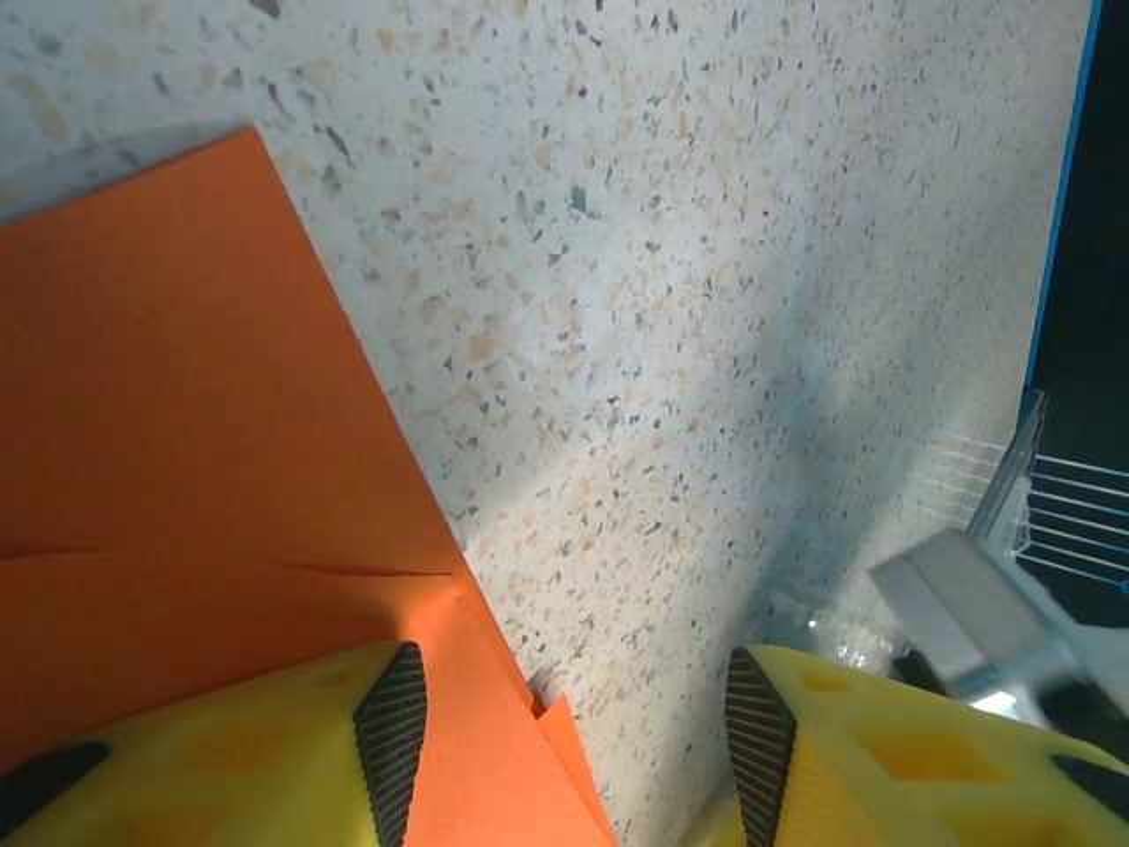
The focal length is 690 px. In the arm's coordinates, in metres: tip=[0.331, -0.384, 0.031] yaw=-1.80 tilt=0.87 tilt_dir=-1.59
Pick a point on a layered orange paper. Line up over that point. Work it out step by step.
Layered orange paper: at (221, 516)
Spot straight below the gripper: (484, 623)
Error right in the image ≈ -0.035 m
Error up in the image ≈ 0.030 m
Image right, in the arm's axes = (cos(yaw), sin(yaw)) = (cos(-1.80), sin(-1.80)) = (-0.227, -0.974)
Image up, in the arm's axes = (-sin(yaw), cos(yaw)) = (0.974, -0.227)
Move = error right * image right + error up * image up = -0.035 * (-0.227, -0.974) + 0.030 * (0.974, -0.227) = (0.037, 0.027) m
Target = tip + move = (0.331, -0.384) + (0.037, 0.027) = (0.368, -0.357) m
Length of the move = sqrt(0.037^2 + 0.027^2) = 0.046 m
Already lined up (within 0.02 m)? 0.046 >= 0.02, so no
